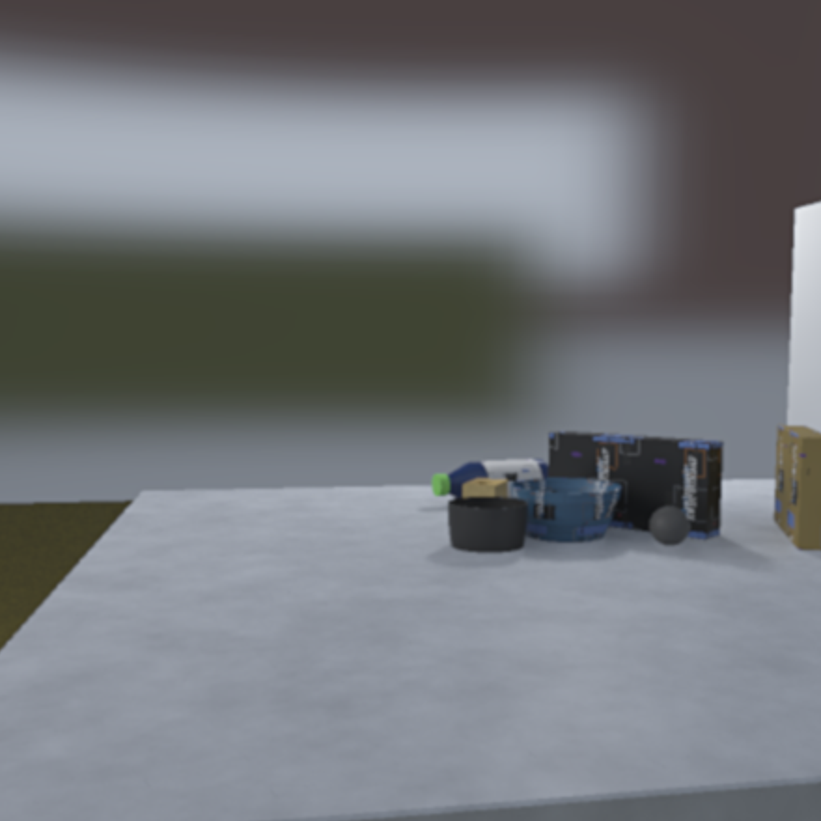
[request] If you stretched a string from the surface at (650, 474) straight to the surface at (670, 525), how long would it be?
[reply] 11cm
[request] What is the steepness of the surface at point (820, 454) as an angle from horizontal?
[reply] 90°
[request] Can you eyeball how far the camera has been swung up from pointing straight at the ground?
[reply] 87°
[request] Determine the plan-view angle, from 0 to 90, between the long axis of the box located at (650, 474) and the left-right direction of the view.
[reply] 42°
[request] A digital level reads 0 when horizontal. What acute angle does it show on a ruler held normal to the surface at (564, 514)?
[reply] 18°
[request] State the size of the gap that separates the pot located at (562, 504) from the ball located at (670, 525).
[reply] 4cm
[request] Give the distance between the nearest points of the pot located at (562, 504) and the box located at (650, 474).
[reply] 2cm
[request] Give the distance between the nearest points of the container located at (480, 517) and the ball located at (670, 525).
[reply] 13cm
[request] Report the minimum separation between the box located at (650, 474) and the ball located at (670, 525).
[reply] 4cm
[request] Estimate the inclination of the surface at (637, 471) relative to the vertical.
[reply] 0°
